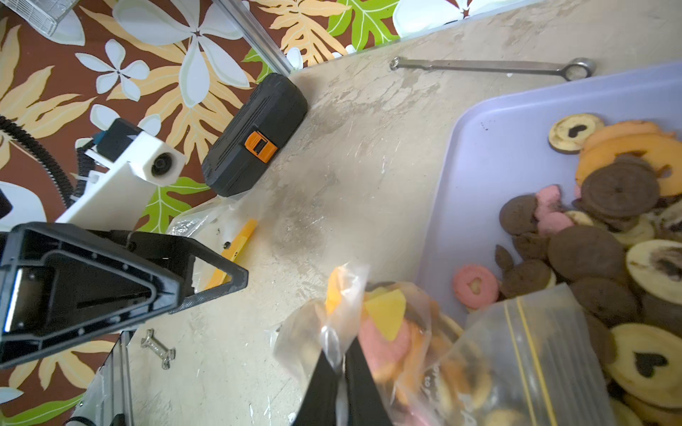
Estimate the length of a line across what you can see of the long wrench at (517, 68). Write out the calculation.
Physical size ≈ 23.6 cm
Endpoints: (390, 68), (595, 69)
Apparent size = √((595 − 390)² + (69 − 68)²) = 205 px
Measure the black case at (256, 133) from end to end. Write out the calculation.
Physical size ≈ 23.5 cm
Endpoints: (214, 191), (293, 84)
Apparent size = √((293 − 214)² + (191 − 84)²) = 133 px
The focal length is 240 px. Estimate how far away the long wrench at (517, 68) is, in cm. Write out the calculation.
Distance from the camera = focal length × physical size / apparent size = 240 × 23.6 / 205 = 27.6 cm
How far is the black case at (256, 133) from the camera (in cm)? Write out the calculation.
Distance from the camera = focal length × physical size / apparent size = 240 × 23.5 / 133 = 42.4 cm
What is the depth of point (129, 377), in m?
0.45
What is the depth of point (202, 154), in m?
0.59
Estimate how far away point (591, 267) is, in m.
0.13
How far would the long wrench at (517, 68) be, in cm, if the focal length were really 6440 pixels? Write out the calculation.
Distance from the camera = focal length × physical size / apparent size = 6440 × 23.6 / 205 = 741.4 cm
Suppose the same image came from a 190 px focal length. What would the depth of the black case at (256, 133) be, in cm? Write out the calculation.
Distance from the camera = focal length × physical size / apparent size = 190 × 23.5 / 133 = 33.6 cm
